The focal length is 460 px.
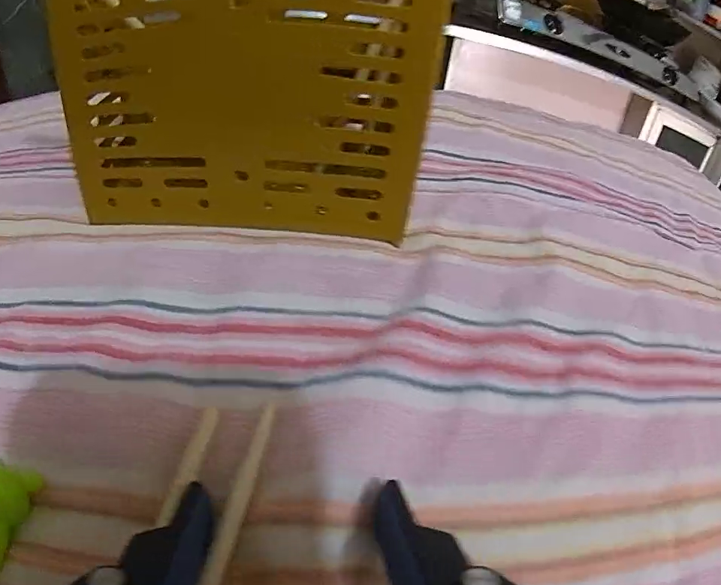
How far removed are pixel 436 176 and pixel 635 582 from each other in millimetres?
219

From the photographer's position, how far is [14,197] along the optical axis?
0.661ft

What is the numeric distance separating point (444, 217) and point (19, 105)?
367 mm

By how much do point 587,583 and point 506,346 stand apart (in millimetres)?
88

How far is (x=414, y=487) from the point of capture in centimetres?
12.2

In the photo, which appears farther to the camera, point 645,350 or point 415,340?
point 645,350

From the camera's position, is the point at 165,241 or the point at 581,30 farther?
the point at 581,30

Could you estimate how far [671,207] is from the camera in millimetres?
310

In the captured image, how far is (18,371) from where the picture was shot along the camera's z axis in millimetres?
127

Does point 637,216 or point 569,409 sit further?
point 637,216

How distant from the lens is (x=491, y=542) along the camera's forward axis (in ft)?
0.367

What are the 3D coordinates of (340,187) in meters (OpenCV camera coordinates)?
(-0.008, -0.044, 0.192)

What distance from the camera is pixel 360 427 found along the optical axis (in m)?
0.133

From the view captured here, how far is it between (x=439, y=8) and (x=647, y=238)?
0.203m

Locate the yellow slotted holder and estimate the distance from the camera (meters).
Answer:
[245,90], 0.161 meters

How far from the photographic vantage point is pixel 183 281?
16.8 cm

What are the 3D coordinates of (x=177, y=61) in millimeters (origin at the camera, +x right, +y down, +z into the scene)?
(-64, -91, 150)

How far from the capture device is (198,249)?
0.183 metres
